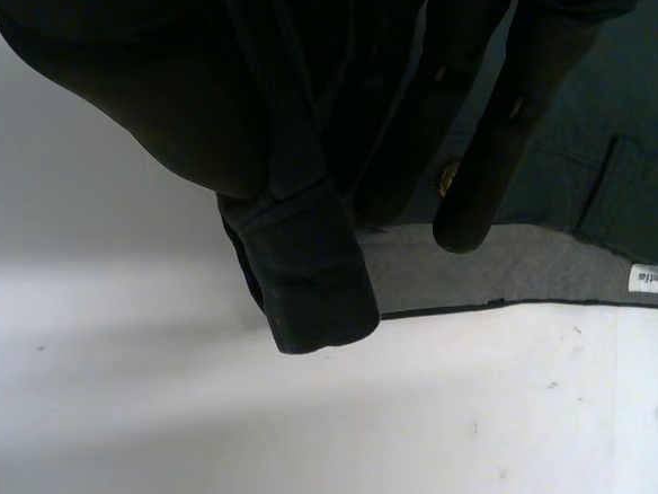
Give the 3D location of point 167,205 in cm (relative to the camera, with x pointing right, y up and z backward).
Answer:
(-6.2, 1.6, -16.8)

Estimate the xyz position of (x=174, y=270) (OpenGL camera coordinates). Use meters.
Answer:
(-0.060, -0.009, -0.170)

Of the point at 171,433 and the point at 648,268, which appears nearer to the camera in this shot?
the point at 171,433

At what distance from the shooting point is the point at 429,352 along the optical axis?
0.21 meters

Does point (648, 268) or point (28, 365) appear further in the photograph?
point (648, 268)

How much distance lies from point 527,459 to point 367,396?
0.358 feet

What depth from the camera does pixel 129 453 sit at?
0.552 feet

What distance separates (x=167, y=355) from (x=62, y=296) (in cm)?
4.3

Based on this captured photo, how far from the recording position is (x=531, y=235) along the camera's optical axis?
8.92 inches

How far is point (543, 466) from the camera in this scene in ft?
0.81

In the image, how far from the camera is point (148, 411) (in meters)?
0.17

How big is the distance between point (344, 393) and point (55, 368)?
0.11 metres

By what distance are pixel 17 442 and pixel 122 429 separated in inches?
1.35

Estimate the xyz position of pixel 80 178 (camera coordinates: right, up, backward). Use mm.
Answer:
(-89, 25, -157)

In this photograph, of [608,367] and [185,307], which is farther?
[608,367]

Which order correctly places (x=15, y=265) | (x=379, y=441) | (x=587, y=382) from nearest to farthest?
(x=15, y=265) < (x=379, y=441) < (x=587, y=382)

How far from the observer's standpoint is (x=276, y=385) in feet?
0.61

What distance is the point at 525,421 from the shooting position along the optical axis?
0.24 meters

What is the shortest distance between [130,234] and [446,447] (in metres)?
0.18

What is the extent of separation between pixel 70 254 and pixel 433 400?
170 millimetres

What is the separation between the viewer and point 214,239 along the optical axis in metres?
0.17

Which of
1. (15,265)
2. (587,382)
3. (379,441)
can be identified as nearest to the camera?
(15,265)

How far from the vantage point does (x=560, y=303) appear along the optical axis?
24.3 cm
